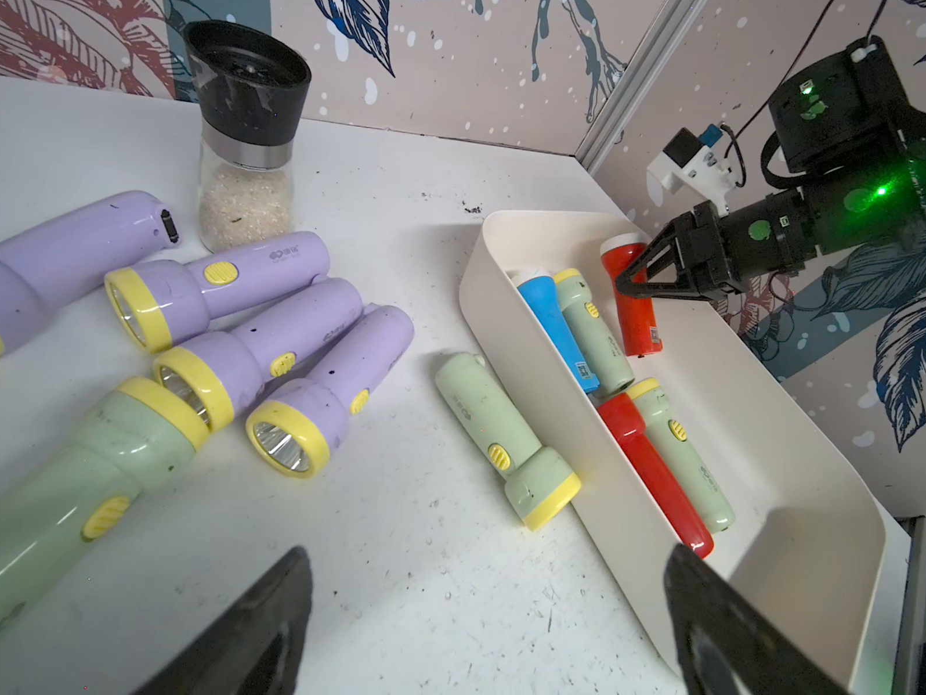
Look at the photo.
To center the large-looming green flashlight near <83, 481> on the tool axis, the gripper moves 6.3 inches to the left and 1.2 inches down.
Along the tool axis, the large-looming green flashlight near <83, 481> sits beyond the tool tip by 2.1 inches.
